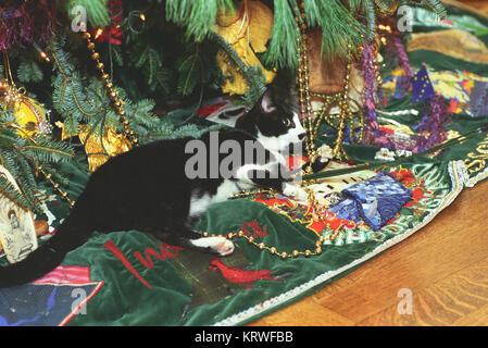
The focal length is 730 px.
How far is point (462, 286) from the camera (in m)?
0.861
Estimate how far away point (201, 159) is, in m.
0.962
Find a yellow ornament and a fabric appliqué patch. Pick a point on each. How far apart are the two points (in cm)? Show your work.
Yellow ornament: at (96, 144), depth ≈ 105.7 cm
Fabric appliqué patch: at (373, 200), depth ≈ 98.0 cm
Gap across the image ≈ 39.8 cm
Depth gap = 105.7 - 98.0 = 7.7 cm
Total distance = √(gap across the image² + depth gap²) = √(39.8² + 7.7²) = 40.5 cm
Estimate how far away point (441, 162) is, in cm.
108.0
